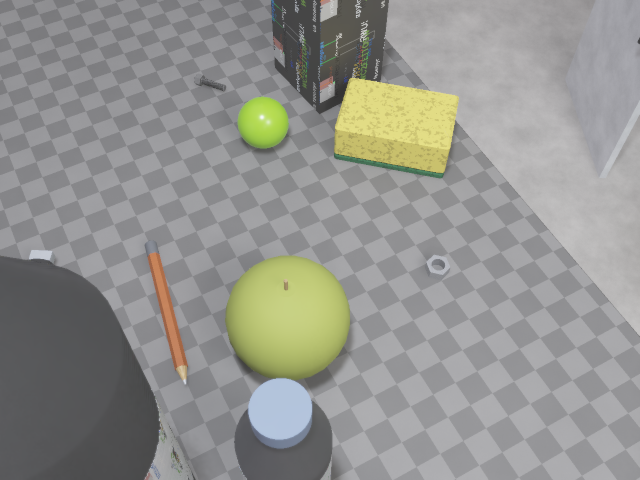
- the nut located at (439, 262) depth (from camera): 55 centimeters
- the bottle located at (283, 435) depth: 33 centimeters
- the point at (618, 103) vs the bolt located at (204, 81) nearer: The bolt located at (204, 81)
